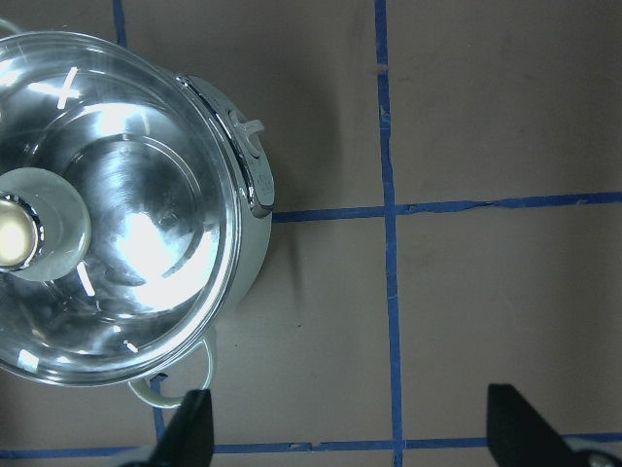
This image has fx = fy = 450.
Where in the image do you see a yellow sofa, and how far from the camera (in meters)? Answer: No yellow sofa in view, so I can't say.
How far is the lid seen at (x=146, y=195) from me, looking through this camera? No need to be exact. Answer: ~0.38 m
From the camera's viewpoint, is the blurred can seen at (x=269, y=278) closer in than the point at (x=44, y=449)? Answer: I can't answer that: there isn't a blurred can in the photo.
